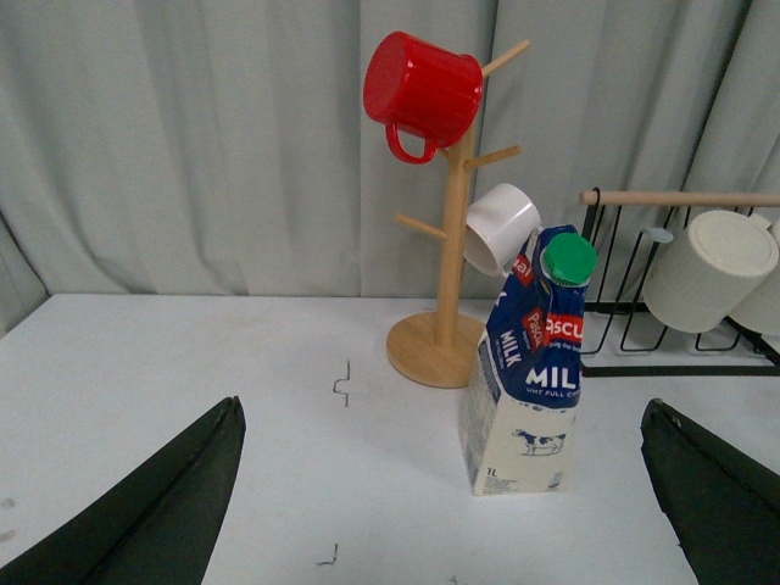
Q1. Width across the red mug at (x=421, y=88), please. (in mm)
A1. 88mm

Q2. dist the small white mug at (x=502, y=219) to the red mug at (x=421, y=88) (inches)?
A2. 6in

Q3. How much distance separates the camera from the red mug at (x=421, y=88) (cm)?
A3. 34cm

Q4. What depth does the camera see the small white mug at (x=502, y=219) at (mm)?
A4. 452mm

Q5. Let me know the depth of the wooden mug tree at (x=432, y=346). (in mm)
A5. 516mm

